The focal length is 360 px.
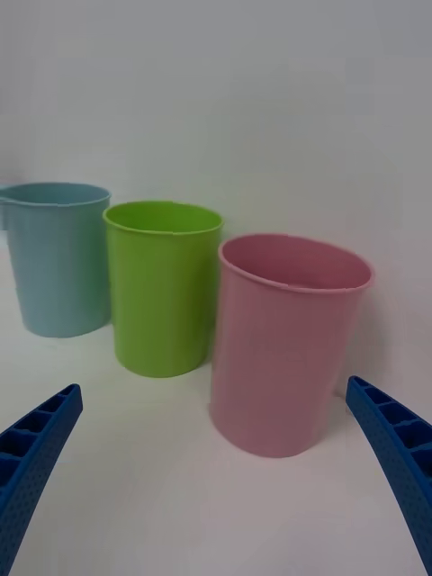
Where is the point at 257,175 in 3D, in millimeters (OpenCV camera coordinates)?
(63, -159, 489)

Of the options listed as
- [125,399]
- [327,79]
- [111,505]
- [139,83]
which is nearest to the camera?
[111,505]

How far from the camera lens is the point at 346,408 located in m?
0.500

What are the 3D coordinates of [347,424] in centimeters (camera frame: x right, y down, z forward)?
(18.2, 17.9, 47.2)

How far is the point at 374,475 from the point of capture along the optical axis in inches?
15.85

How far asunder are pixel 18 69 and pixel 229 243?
0.741 metres

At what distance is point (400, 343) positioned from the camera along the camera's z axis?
1.423ft

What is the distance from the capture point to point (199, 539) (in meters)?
0.324

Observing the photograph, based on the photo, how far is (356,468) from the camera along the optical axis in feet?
1.346

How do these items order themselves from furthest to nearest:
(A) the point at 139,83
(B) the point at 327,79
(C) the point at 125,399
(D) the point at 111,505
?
1. (A) the point at 139,83
2. (C) the point at 125,399
3. (B) the point at 327,79
4. (D) the point at 111,505

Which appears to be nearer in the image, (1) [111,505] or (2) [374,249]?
(1) [111,505]

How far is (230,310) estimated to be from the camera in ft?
1.182

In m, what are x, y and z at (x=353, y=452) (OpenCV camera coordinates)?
(0.173, 0.198, 0.430)

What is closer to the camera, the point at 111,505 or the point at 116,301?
the point at 111,505

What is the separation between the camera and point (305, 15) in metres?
0.395

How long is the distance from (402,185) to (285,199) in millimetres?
143

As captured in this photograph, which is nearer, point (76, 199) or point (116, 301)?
point (116, 301)

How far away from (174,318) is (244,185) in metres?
0.213

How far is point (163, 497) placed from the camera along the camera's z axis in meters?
0.357

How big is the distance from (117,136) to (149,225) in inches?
8.85

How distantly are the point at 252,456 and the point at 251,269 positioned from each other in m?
0.224

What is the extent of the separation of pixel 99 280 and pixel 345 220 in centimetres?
38.8

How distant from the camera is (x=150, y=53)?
54.2 centimetres
